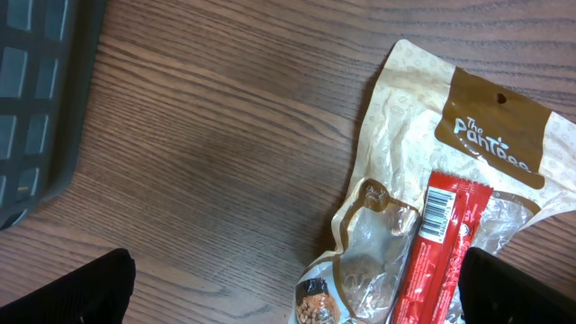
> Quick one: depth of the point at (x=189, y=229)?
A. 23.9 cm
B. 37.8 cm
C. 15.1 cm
A.
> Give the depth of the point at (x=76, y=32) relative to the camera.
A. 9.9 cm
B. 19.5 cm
B.
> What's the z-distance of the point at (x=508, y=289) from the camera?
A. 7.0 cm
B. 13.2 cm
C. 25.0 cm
A.
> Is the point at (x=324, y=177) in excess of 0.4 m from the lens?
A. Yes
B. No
B.
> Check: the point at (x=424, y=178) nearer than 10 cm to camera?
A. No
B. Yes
A.
